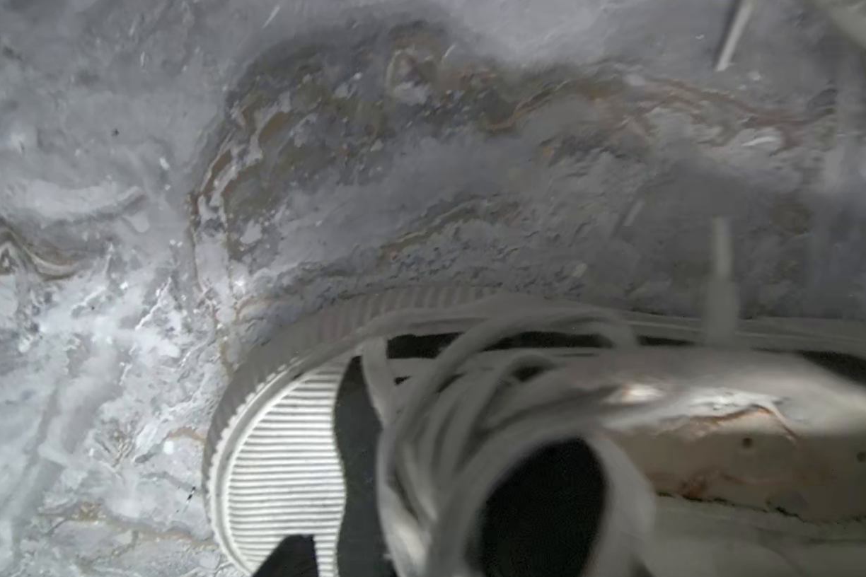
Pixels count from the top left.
The off-center distance of the shoe seen at column 862, row 535 from the gripper centerline is 126mm to the right.
Counting only the direction the gripper points, the shoe seen at column 862, row 535 is ahead of the jaw tips by 37mm.
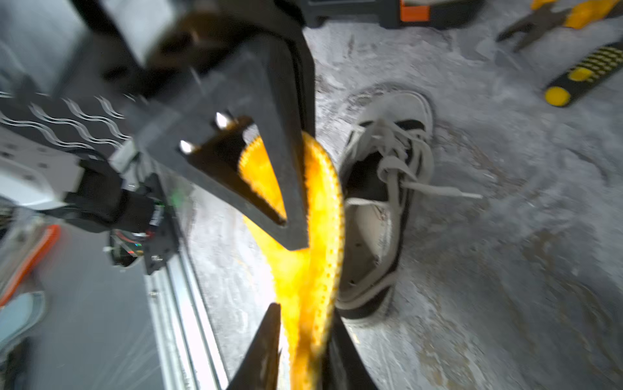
The off-center distance of the shoe seen at column 386, row 165 from the gripper centerline is 64mm to the right.
Counting only the direction the gripper points, the shoe seen at column 386, row 165 is ahead of the jaw tips by 99mm.
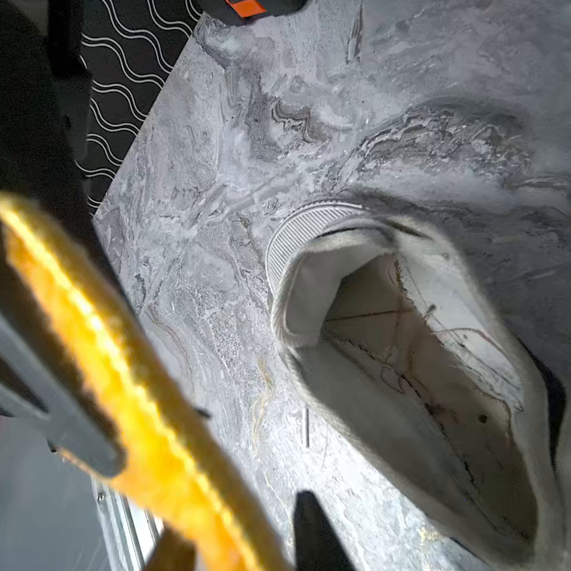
The off-center distance of the tan insole seen at column 461, row 400 from the gripper centerline is 111mm to the right.
Counting only the direction the gripper points, the tan insole seen at column 461, row 400 is ahead of the jaw tips by 96mm.
